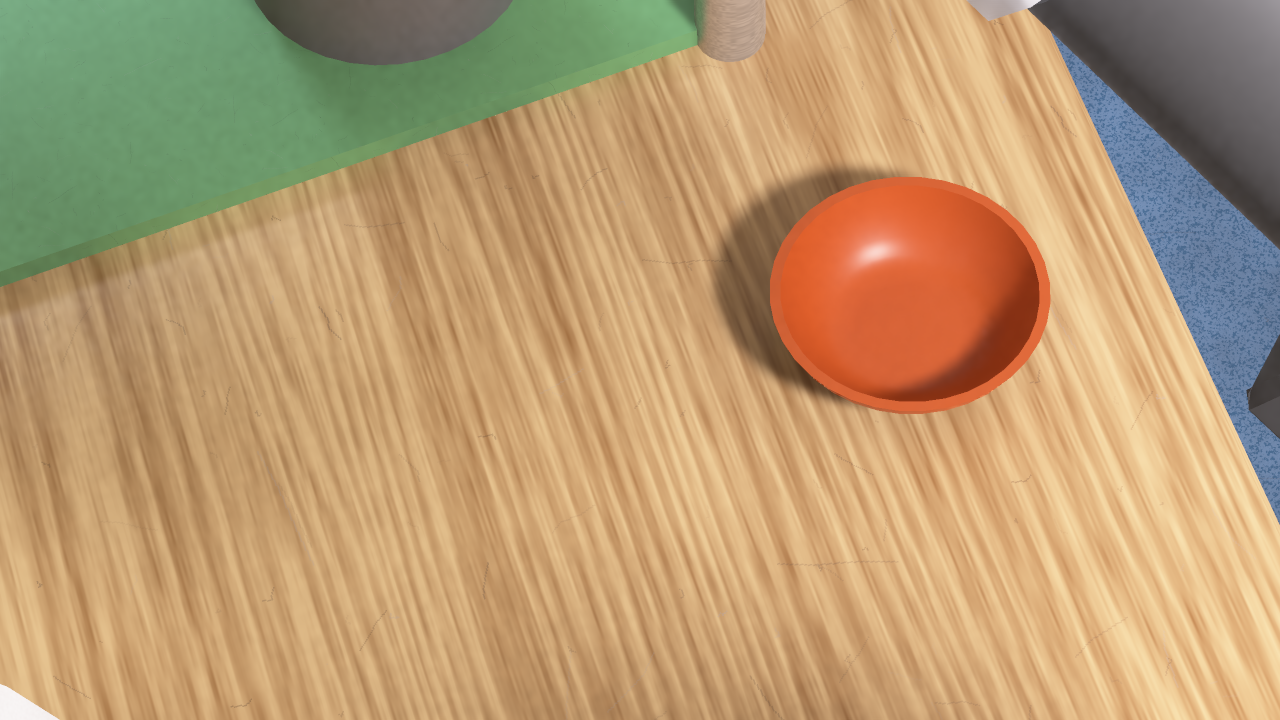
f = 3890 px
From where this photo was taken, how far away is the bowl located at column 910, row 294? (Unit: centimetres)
110

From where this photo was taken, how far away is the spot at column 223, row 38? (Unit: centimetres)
115

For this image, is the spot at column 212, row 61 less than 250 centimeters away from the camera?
Yes

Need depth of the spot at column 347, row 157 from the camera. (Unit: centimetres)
113

